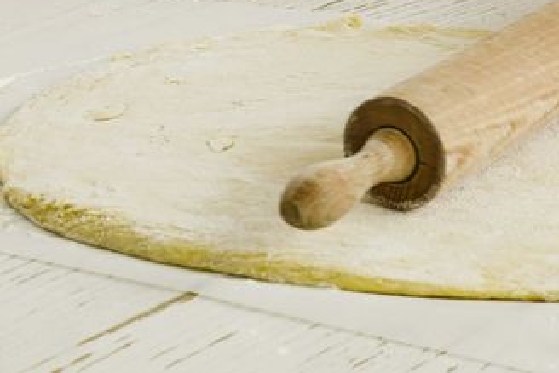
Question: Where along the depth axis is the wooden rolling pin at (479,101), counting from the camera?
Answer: Its depth is about 43.8in.

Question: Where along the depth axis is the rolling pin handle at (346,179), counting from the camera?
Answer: Its depth is about 40.1in.

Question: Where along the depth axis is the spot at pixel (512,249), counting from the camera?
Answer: Its depth is about 41.1in.

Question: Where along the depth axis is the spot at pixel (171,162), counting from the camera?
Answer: Its depth is about 44.7in.

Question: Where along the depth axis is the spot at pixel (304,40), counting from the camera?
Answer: Its depth is about 53.2in.

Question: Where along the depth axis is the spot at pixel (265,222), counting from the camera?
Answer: Its depth is about 42.1in.

